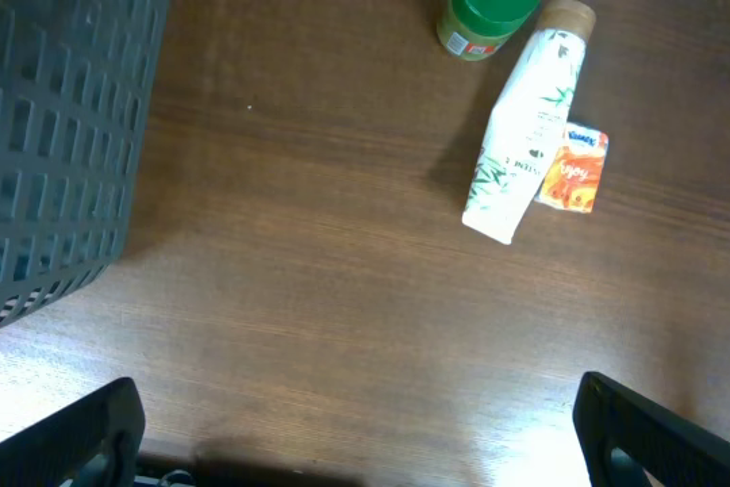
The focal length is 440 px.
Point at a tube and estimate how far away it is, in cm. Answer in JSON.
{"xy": [525, 133], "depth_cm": 38.9}
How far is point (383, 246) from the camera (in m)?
0.421
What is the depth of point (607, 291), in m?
0.433
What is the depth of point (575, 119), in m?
0.423
